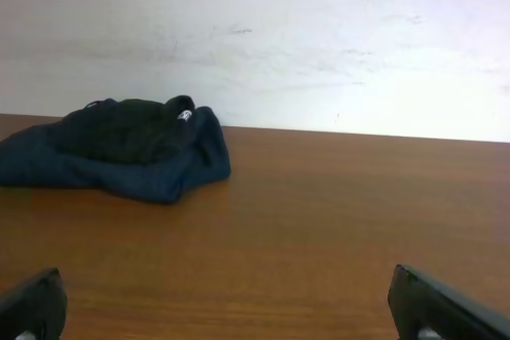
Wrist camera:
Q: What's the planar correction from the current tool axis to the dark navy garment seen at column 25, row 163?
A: Move 0.254 meters left and 0.107 meters down.
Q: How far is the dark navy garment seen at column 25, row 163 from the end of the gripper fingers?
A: 0.407 meters from the fingertips.
